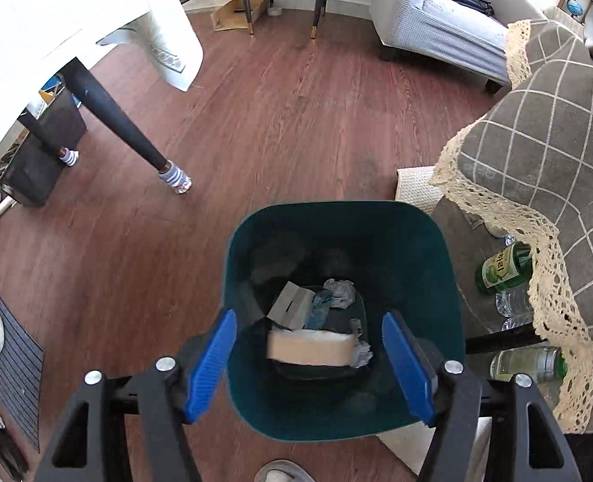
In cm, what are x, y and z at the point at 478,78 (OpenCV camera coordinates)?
(89.0, -81.4, 89.3)

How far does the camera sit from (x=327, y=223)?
296 millimetres

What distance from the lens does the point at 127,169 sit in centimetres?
62.4

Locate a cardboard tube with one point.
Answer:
[310, 349]

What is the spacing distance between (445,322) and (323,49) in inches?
42.67

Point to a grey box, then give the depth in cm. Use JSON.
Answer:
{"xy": [290, 308], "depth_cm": 44.4}

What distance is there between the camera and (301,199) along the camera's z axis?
1.930 ft

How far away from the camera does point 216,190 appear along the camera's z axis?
59.5cm

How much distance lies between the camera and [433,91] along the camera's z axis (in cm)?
79.5

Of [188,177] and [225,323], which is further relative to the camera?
[188,177]

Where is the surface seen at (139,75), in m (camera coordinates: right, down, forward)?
(-0.691, -0.717, 0.834)

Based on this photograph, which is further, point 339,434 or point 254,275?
point 254,275

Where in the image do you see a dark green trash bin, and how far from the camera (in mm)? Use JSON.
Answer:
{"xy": [417, 235], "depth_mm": 277}

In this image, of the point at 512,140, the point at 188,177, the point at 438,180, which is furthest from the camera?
the point at 188,177

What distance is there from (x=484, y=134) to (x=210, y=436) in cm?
62.4

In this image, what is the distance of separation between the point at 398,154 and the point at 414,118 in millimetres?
199

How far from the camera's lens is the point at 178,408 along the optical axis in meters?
0.06

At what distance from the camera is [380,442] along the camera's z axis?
1.271ft

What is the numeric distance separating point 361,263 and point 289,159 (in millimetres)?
337

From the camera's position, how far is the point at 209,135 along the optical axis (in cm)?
66.5
